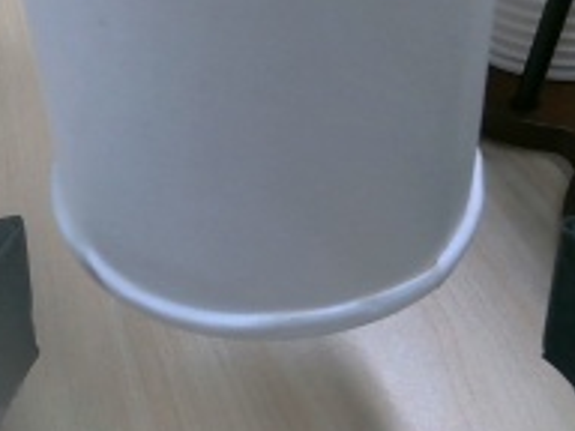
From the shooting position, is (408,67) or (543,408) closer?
(408,67)

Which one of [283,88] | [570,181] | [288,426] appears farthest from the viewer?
[570,181]

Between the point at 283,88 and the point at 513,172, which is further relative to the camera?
the point at 513,172

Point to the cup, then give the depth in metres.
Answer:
(256,76), 0.071 metres

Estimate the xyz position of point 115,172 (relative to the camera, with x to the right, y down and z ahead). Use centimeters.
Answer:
(-2.3, -0.6, 8.4)

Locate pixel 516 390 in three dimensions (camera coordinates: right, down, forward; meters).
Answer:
(0.055, 0.043, 0.164)

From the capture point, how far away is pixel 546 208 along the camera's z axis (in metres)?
0.199

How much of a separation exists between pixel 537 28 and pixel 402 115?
147mm

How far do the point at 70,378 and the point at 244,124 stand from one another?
0.393ft

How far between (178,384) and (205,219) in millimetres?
96

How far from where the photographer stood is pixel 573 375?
0.301ft

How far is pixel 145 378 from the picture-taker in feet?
0.550

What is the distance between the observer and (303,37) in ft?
0.227

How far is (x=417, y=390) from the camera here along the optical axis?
0.164 m

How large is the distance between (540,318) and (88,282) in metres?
0.125

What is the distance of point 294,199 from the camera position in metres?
0.080

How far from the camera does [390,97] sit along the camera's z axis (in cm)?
7.6

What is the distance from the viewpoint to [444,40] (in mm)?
77
